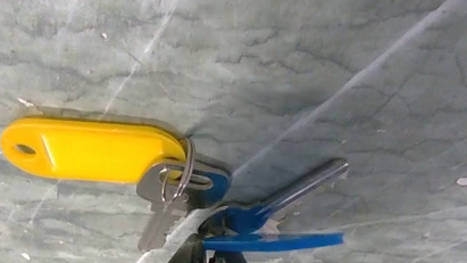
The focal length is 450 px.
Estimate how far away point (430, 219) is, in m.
0.137
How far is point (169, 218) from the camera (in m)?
0.143
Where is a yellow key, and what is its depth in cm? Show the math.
Pixel: (48, 147)
Endpoints: (0, 145), (185, 157)
Size in pixels = √((185 − 0)² + (157 − 145)²) = 185 px
Physical size ≈ 5.0 cm
Depth = focal length × physical size ÷ size in pixels = 450 × 5.0 ÷ 185 = 12.2 cm
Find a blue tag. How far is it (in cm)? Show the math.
Pixel: (285, 241)
Endpoints: (203, 244), (342, 241)
Size in pixels = √((342 − 203)² + (244 − 241)²) = 139 px
Physical size ≈ 4.4 cm
Depth = focal length × physical size ÷ size in pixels = 450 × 4.4 ÷ 139 = 14.2 cm
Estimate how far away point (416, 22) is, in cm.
8.7
